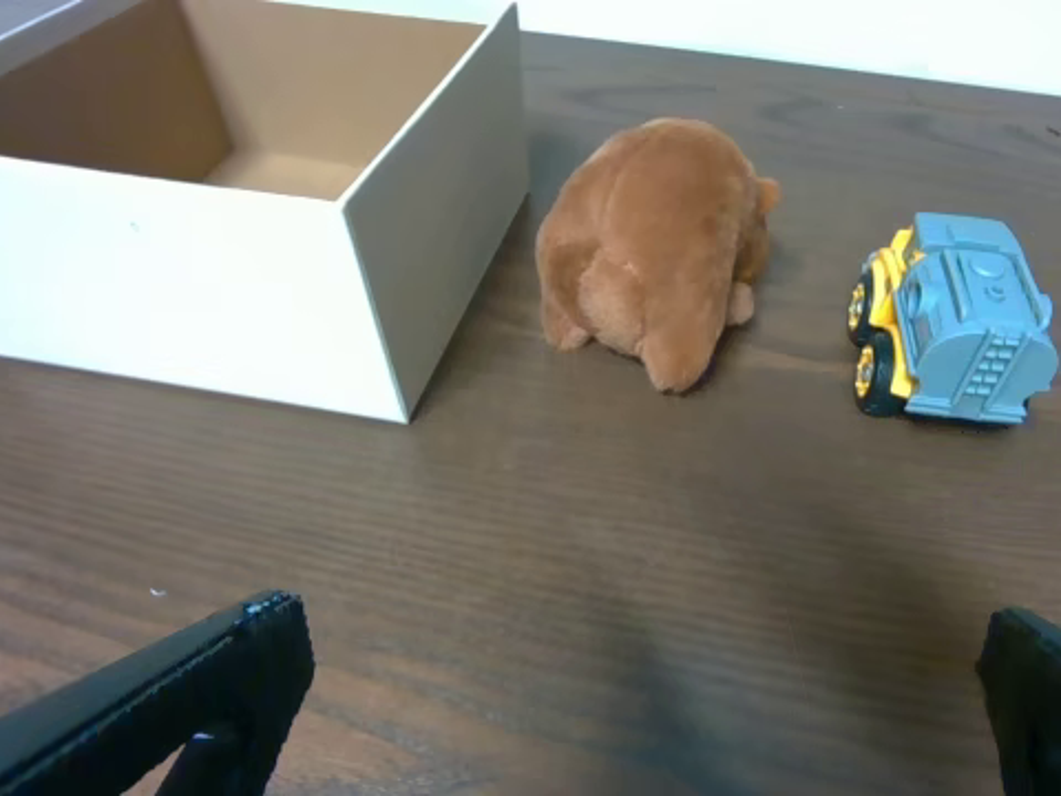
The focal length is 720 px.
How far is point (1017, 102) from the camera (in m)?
0.523
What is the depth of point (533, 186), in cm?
41.9
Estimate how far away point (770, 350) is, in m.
0.331
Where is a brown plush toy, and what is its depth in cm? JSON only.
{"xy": [653, 235], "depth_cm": 27.2}
